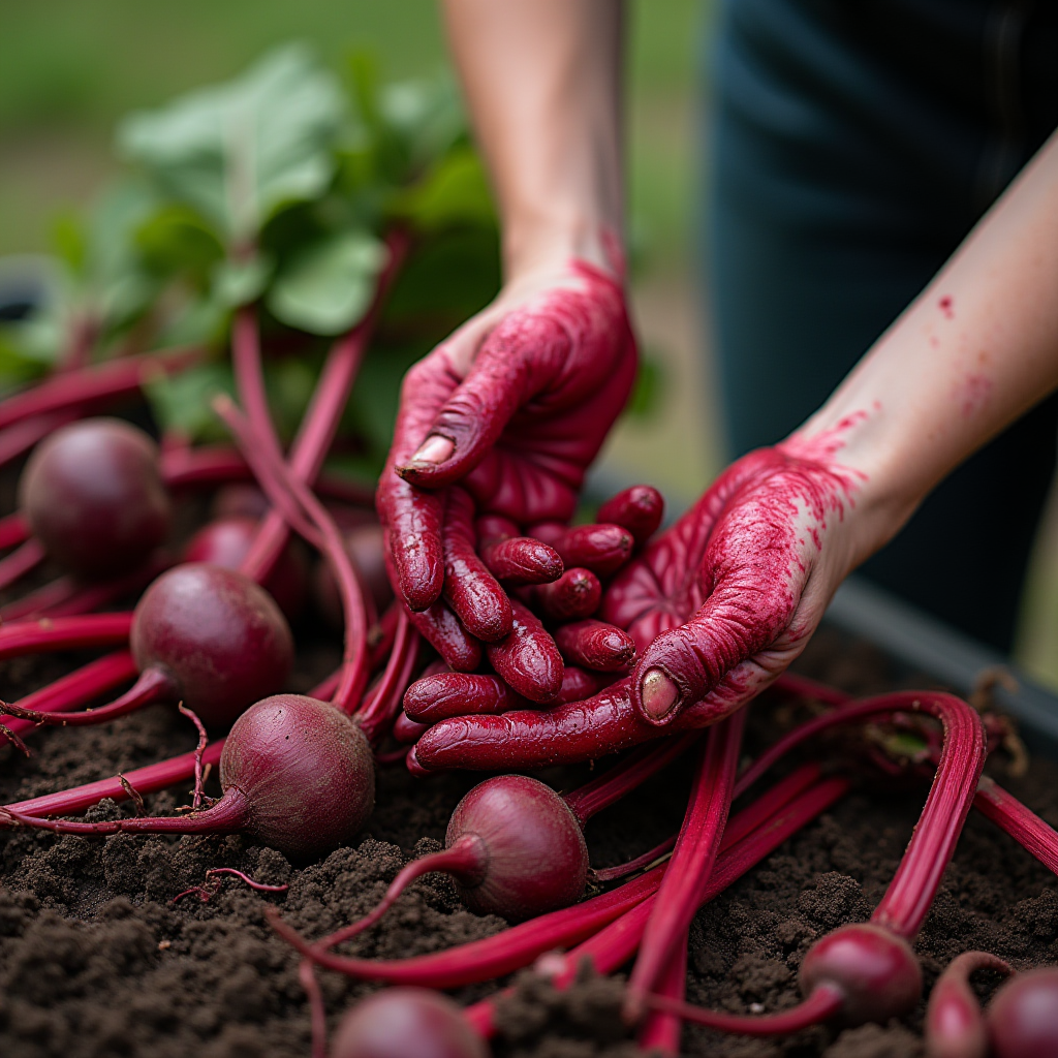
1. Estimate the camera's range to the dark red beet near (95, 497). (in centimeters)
55.7 cm.
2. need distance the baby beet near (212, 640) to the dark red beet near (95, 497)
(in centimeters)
10.6 cm.
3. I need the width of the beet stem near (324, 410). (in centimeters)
1.5 cm.
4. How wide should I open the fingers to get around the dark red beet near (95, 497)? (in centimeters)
5.8 cm.
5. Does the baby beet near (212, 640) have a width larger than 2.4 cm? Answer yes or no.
Yes.
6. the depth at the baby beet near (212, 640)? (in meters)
0.483 m.
